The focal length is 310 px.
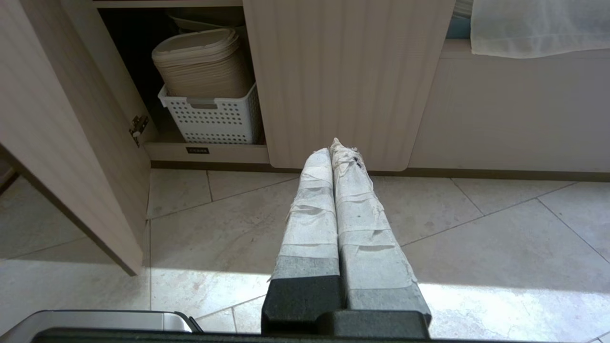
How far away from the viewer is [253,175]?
991mm

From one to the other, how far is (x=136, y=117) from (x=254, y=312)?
648 mm

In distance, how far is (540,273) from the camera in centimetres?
72.8

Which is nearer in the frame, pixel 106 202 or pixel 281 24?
pixel 281 24

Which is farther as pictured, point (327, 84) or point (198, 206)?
point (198, 206)

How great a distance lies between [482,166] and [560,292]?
36.2 cm

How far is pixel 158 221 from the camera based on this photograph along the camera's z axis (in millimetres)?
878

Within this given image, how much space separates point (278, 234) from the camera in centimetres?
83.9

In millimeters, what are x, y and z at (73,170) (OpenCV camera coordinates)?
(-459, -1, 591)

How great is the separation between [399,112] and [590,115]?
47.2 centimetres

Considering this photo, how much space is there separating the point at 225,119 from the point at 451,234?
2.268 ft

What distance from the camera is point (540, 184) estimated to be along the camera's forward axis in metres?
0.913

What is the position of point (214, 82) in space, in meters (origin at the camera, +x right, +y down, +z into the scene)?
(-0.243, -0.233, 0.799)

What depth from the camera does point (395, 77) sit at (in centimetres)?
68.9

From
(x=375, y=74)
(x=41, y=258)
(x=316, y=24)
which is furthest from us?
(x=41, y=258)

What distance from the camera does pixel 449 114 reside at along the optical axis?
76.9 centimetres

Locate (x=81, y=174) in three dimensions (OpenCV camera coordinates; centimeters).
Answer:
(-45.9, 0.7, 61.5)

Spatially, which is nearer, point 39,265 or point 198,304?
point 198,304

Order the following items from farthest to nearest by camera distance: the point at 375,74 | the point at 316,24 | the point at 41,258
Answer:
the point at 41,258, the point at 375,74, the point at 316,24

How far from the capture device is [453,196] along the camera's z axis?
889 millimetres

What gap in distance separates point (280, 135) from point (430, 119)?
39.5 cm

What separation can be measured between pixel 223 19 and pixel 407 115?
0.596 m

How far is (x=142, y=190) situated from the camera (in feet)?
2.905
